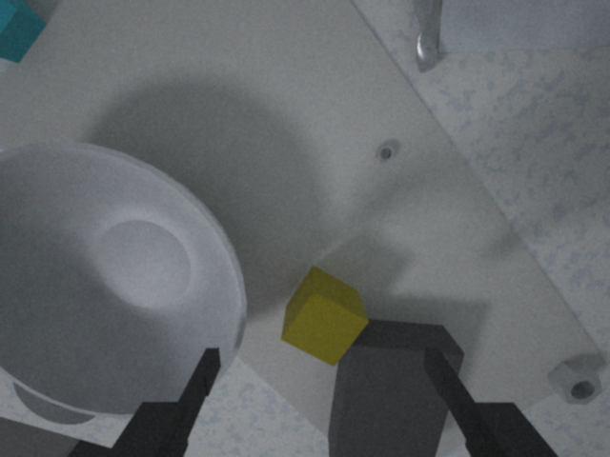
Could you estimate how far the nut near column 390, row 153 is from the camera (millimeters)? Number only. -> 169
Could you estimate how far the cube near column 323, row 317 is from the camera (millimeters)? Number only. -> 161
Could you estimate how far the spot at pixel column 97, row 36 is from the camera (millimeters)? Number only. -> 157
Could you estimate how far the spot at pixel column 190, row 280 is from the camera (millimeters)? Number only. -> 193
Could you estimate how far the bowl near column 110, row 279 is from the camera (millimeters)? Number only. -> 193
